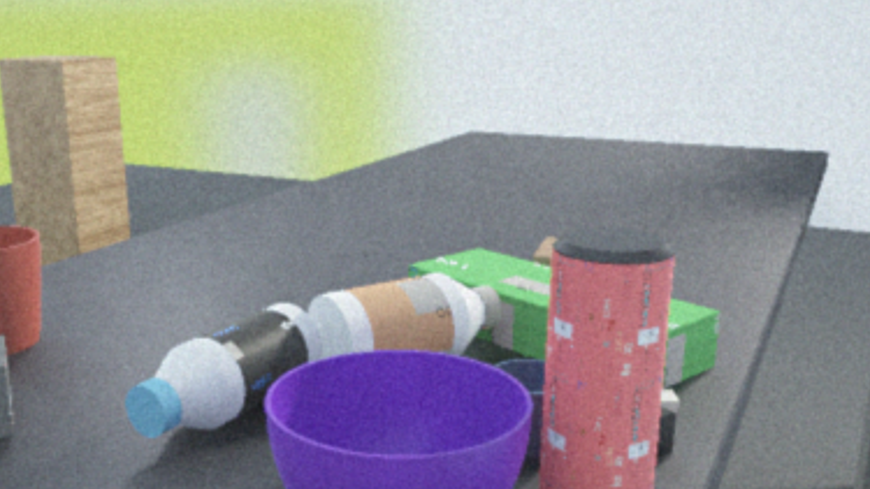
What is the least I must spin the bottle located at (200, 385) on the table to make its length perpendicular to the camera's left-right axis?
Roughly 28 degrees.
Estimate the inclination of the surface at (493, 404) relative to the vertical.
Roughly 9 degrees.
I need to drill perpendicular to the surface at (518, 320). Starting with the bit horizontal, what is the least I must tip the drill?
Roughly 0 degrees.
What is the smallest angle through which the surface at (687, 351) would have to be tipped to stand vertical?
Roughly 0 degrees.
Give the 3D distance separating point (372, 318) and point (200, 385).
Roughly 122 mm.
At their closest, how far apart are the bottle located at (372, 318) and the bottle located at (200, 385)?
Roughly 6 mm.
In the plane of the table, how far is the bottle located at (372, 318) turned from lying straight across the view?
Roughly 36 degrees.
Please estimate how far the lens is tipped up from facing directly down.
Roughly 76 degrees.
